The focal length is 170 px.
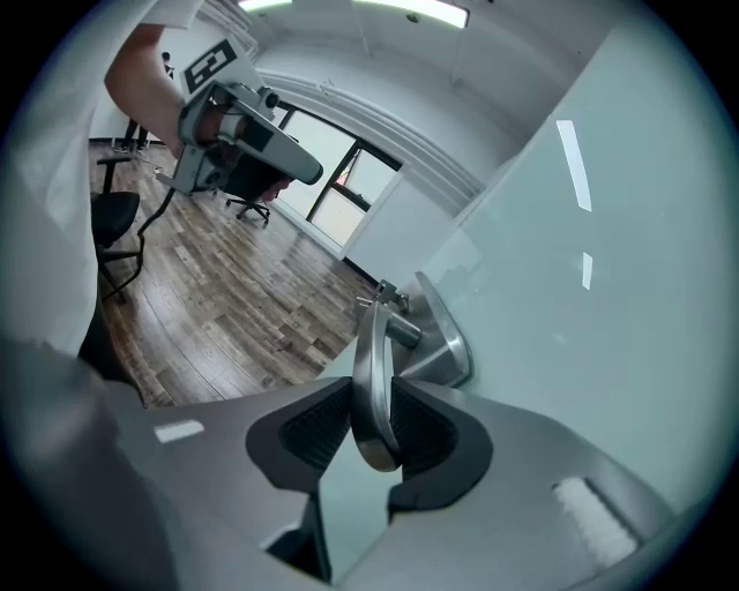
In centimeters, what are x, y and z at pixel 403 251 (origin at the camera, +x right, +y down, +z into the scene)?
(43.8, -55.2, 231.4)

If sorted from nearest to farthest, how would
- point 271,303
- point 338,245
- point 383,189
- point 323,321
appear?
point 271,303 → point 323,321 → point 383,189 → point 338,245

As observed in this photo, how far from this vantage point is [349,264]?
255.2 cm

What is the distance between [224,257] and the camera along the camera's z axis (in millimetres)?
1264

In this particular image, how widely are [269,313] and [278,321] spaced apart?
0.320 ft

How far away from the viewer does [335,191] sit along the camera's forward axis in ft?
7.982

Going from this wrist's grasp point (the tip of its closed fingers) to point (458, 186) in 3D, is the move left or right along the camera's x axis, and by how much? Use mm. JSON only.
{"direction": "right", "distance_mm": 1097}

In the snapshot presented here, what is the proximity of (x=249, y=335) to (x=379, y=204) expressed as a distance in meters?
2.089

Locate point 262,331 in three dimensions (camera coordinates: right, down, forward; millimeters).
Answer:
(-765, 285, 1093)

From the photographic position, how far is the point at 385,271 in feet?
8.104

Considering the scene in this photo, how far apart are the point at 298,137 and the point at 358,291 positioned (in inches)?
109.69

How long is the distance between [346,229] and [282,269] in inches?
51.37

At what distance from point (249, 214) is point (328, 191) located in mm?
1202

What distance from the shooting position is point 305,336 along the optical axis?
1294 mm

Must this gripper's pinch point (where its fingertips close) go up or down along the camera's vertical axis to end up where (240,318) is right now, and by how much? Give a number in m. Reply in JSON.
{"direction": "down", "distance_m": 0.134}

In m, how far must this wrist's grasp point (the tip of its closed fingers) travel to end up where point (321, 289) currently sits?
1.801

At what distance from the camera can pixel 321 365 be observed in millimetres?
1207

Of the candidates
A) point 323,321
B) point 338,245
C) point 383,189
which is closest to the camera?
point 323,321

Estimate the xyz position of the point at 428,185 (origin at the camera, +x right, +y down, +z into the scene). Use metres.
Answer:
(0.739, -1.367, 1.977)

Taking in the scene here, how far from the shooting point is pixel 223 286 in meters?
1.098

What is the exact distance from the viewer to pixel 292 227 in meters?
2.364

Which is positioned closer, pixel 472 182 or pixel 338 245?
pixel 472 182

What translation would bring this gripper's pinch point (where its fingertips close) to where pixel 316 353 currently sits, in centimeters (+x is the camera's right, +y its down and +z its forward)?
(-40.8, 42.3, 114.5)

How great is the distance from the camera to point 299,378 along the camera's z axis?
103.7 cm

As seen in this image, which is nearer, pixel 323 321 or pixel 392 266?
pixel 323 321

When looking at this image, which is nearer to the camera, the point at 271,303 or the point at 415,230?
the point at 271,303

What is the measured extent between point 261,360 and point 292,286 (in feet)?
2.603
